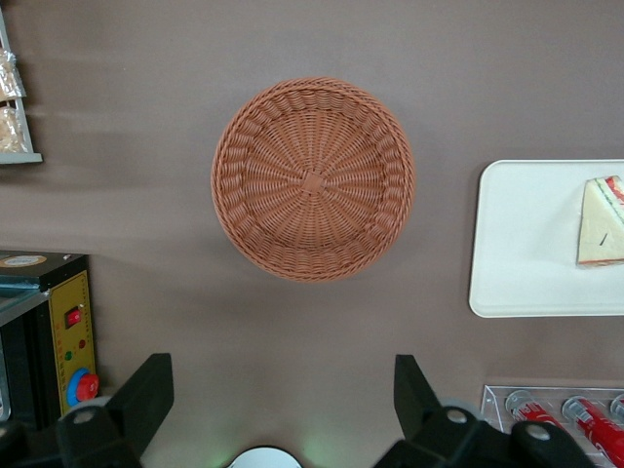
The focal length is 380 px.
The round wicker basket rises 5.9 cm from the table.
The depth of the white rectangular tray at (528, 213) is 61.2 cm.
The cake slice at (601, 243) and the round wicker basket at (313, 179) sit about 48.4 cm from each other.
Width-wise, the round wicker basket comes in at 29.3 cm.
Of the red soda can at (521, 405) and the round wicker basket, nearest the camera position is the round wicker basket.
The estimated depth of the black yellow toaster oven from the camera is 53.7 cm.
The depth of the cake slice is 61.8 cm.
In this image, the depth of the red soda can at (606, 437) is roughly 59.0 cm.
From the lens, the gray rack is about 56.3 cm away.
